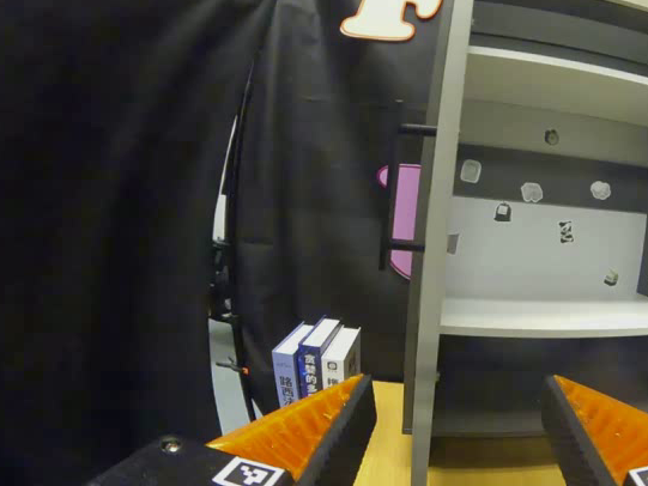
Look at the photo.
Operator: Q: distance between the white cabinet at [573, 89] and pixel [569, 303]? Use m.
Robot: 0.451 metres
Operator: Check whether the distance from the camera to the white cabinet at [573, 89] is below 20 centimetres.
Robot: nope
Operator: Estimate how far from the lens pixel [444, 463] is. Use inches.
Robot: 22.9 inches
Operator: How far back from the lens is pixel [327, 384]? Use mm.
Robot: 577 millimetres
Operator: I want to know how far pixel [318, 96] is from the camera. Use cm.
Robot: 80.9 centimetres
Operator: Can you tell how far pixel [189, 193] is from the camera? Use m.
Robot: 0.723 metres
